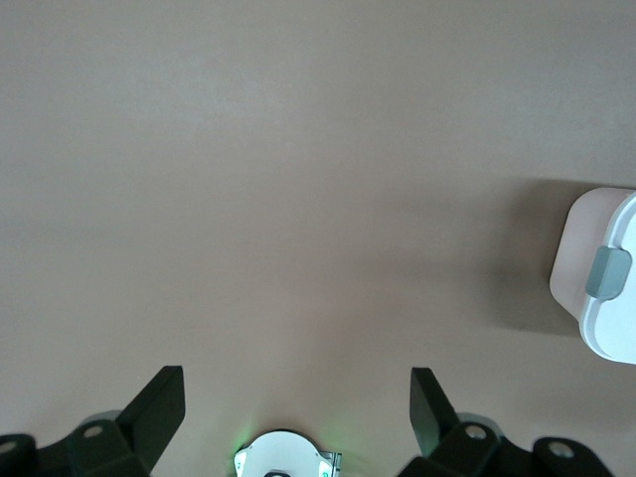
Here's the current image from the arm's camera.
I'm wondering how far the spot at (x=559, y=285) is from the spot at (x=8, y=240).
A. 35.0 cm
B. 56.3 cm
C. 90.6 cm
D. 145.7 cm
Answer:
C
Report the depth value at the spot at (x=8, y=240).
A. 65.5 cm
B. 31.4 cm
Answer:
A
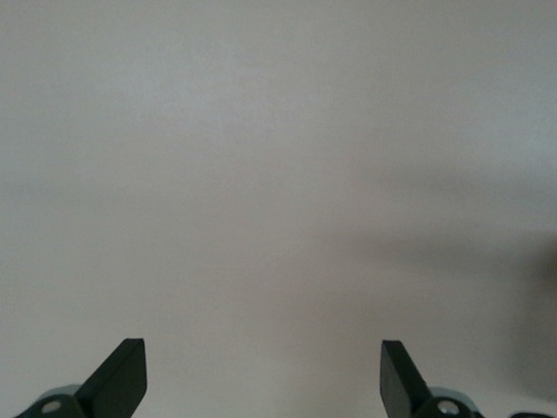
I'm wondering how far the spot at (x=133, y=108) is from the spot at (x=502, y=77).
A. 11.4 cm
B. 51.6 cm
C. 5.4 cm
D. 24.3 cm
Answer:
B
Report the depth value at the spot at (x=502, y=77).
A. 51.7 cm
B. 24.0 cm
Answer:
A
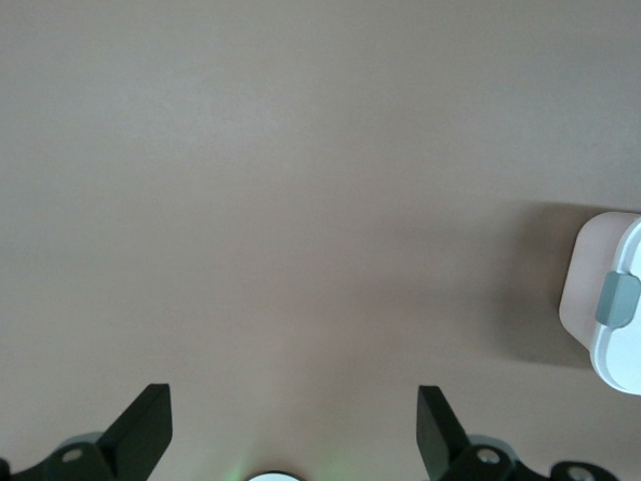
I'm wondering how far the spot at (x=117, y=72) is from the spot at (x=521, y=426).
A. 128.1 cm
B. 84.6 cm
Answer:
B
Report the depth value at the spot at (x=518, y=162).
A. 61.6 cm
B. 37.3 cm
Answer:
A
